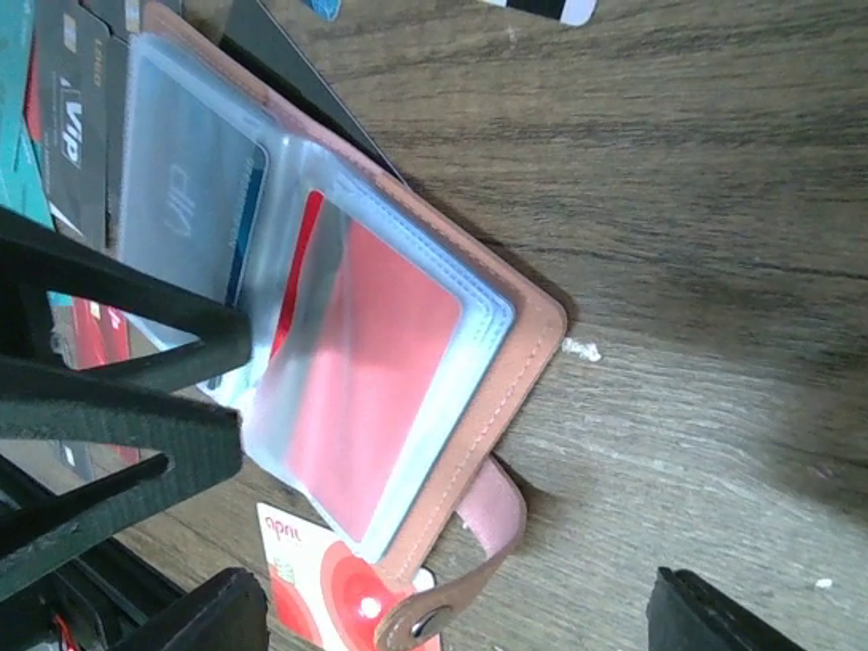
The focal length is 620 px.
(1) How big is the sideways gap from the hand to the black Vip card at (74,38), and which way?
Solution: 13.8 centimeters to the left
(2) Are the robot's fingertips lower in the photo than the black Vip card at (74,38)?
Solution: yep
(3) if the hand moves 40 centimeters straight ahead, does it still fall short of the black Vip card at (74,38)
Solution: nope
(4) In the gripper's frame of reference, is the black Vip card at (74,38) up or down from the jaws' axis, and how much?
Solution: 9.0 centimeters up
